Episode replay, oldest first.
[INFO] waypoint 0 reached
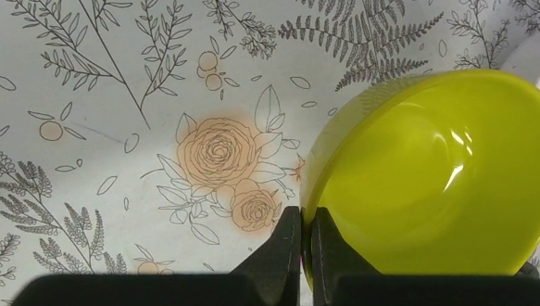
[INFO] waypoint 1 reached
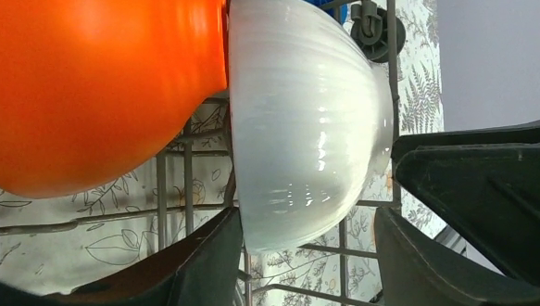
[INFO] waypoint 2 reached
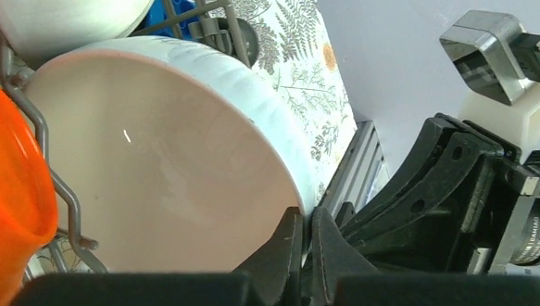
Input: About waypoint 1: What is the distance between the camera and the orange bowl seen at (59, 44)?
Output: Approximately 3.5 inches.
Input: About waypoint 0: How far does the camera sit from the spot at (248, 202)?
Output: Roughly 9.1 inches.
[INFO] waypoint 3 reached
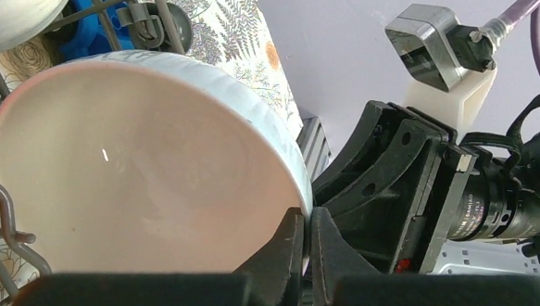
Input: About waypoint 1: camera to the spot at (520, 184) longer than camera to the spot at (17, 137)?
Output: yes
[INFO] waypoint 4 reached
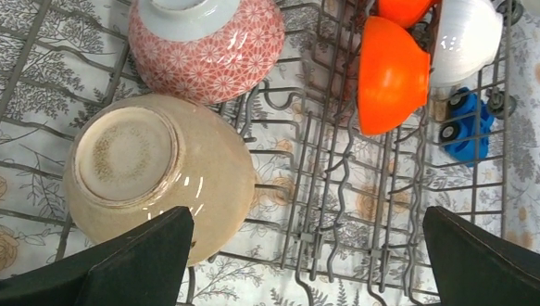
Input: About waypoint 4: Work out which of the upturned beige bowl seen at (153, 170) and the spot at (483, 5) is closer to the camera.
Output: It looks like the upturned beige bowl seen at (153, 170) is nearer.
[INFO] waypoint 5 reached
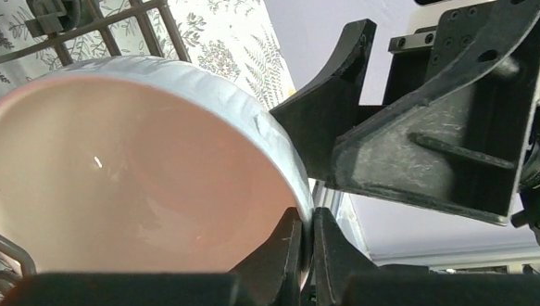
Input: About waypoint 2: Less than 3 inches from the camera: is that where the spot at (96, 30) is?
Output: no
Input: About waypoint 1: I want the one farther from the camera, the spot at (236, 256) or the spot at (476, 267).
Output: The farther one is the spot at (236, 256).
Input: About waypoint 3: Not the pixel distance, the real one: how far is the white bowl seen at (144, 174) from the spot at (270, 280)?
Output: About 5.0 inches.
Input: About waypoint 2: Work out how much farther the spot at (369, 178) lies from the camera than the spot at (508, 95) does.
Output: 17.4 inches, approximately.
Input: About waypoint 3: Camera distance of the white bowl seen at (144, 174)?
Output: Estimated at 7.5 inches.
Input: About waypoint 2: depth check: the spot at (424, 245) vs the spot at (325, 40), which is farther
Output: Farther: the spot at (325, 40)
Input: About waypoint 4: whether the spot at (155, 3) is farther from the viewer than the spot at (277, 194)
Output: no
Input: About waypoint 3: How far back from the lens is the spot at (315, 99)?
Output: 27.3 inches or so.
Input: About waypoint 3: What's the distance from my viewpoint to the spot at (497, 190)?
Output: Roughly 9.0 inches.
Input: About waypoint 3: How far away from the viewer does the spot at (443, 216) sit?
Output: The spot at (443, 216) sits about 8.2 inches away.
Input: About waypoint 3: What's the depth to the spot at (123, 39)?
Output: It's about 9.1 inches away.
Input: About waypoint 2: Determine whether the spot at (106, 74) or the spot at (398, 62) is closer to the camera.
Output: Looks like the spot at (106, 74).
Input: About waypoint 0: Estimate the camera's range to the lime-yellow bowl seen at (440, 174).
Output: I'd say 7.2 inches.
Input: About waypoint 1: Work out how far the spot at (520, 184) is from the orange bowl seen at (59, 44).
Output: Roughly 5.8 inches in a straight line.
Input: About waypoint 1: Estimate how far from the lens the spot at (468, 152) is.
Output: I'd estimate 5.6 inches.
